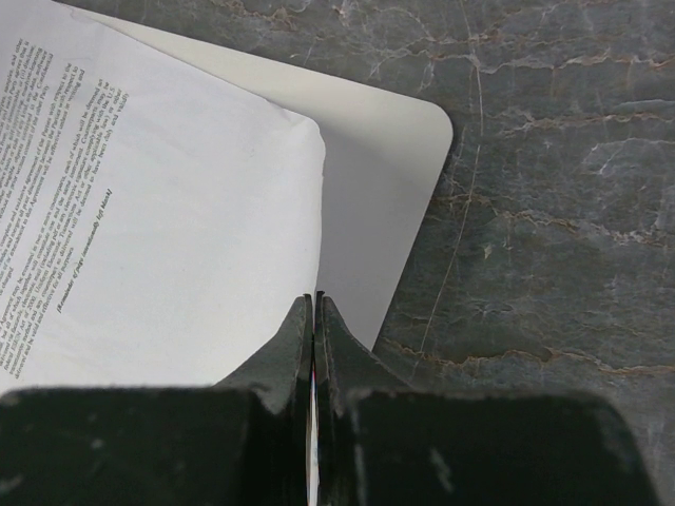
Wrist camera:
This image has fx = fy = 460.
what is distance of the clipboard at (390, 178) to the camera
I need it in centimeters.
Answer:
Approximately 18.3cm.
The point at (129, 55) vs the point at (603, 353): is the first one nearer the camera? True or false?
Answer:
False.
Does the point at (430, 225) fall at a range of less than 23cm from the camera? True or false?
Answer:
True.
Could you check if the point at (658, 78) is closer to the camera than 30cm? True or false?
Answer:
True.
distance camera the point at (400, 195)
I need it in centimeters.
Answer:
Approximately 18.2cm.
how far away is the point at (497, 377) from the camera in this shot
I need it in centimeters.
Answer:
Approximately 17.2cm.
